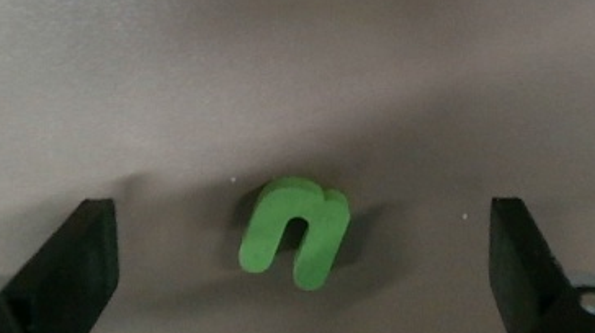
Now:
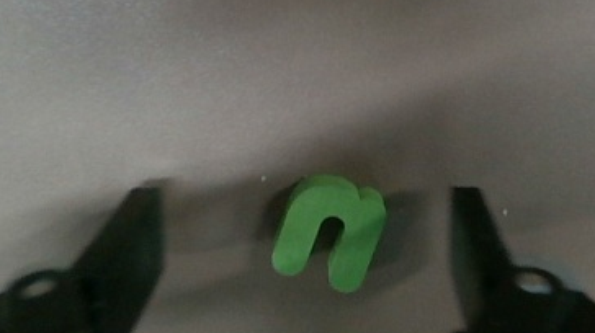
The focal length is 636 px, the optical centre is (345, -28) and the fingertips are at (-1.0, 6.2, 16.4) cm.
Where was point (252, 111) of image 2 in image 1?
[224, 115]
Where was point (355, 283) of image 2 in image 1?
[318, 281]
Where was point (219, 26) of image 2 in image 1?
[194, 33]
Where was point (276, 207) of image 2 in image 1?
[245, 206]
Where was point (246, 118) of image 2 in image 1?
[217, 121]
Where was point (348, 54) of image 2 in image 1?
[318, 62]
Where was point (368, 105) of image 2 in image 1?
[337, 110]
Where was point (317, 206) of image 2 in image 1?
[283, 207]
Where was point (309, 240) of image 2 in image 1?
[275, 240]
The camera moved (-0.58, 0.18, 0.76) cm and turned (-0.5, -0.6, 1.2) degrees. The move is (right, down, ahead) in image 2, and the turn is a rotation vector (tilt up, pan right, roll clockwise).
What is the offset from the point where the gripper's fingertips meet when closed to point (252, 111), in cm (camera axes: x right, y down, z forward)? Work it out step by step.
Match in image 1: (224, 115)
Lens distortion: small
Without the rotation = (224, 115) rotated by (0.5, 0.6, -1.2) degrees = (234, 111)
Parallax in x = 234 − 252 = -18 px
Pixels from centre = 234 − 345 = -111 px
Depth = (focal length × move right − pixels from centre × move ahead) ÷ parallax = (636 × (-0.58) − (-111) × 0.76) ÷ (-18) = (-368.88 − (-84.36)) ÷ (-18) = -284.52 ÷ (-18) = 15.8 cm
Right of the camera = (x − centre x) × depth ÷ focal length = (252 − 345) × 15.8 ÷ 636 = -2.3 cm
Down from the camera = (y − centre y) × depth ÷ focal length = (111 − (-28)) × 15.8 ÷ 636 = 3.5 cm
From the fingertips = (right, down, depth) − fingertips = (-2.3, 3.5, 15.8) − (-1.0, 6.2, 16.4) = (-1.3, -2.7, -0.6) cm
Is that point where the fingertips would close? no
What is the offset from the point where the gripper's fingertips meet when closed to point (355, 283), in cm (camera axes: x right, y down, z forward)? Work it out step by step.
Match in image 1: (318, 281)
Lens distortion: small
Without the rotation = (318, 281) rotated by (0.5, 0.6, -1.2) degrees = (331, 274)
Parallax in x = 331 − 355 = -24 px
Pixels from centre = 331 − 345 = -14 px
Depth = (focal length × move right − pixels from centre × move ahead) ÷ parallax = (636 × (-0.58) − (-14) × 0.76) ÷ (-24) = (-368.88 − (-10.64)) ÷ (-24) = -358.24 ÷ (-24) = 14.9 cm
Right of the camera = (x − centre x) × depth ÷ focal length = (355 − 345) × 14.9 ÷ 636 = 0.2 cm
Down from the camera = (y − centre y) × depth ÷ focal length = (283 − (-28)) × 14.9 ÷ 636 = 7.3 cm
From the fingertips = (right, down, depth) − fingertips = (0.2, 7.3, 14.9) − (-1.0, 6.2, 16.4) = (1.2, 1.1, -1.5) cm
Is that point where the fingertips would close? maybe
